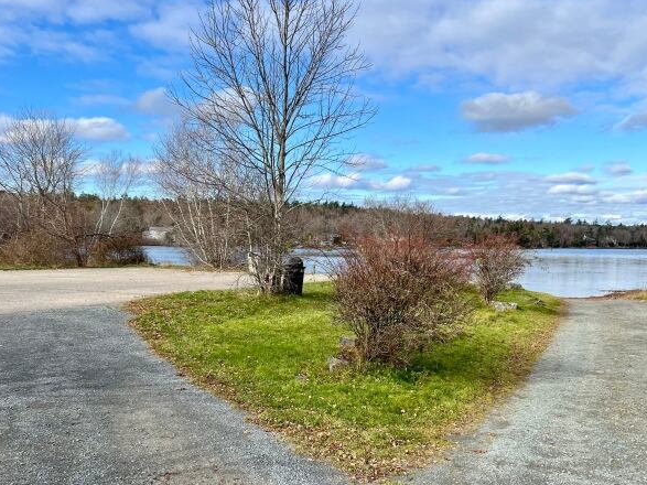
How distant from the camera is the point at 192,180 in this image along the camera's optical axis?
14.5 m

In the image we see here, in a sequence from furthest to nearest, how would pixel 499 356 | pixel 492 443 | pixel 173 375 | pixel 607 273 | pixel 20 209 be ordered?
pixel 607 273, pixel 20 209, pixel 499 356, pixel 173 375, pixel 492 443

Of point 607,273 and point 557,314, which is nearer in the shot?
point 557,314

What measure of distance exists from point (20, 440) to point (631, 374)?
8.12m

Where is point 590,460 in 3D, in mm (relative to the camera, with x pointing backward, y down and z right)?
(-4973, 1863, 2283)

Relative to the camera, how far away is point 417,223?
2741 cm

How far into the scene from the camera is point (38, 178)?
32.4 meters

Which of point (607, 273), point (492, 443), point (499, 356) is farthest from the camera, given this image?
point (607, 273)

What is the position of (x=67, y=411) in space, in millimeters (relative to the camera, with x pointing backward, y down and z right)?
(-5894, 1679, -2535)

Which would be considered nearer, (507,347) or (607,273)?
(507,347)

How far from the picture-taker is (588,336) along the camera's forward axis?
1282cm

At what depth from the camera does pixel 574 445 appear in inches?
211

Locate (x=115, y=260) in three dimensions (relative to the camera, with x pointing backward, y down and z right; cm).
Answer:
(-2874, 88, -1006)

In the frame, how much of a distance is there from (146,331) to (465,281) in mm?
5931

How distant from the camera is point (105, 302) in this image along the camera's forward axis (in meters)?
13.8

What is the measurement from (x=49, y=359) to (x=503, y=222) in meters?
36.7

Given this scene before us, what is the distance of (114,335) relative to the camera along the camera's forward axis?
10.1m

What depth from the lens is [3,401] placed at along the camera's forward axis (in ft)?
20.1

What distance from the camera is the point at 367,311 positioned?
25.6 ft

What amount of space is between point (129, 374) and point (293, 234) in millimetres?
7890

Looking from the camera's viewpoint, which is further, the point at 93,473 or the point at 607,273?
the point at 607,273

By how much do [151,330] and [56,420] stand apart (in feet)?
17.2

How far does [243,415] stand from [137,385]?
171cm
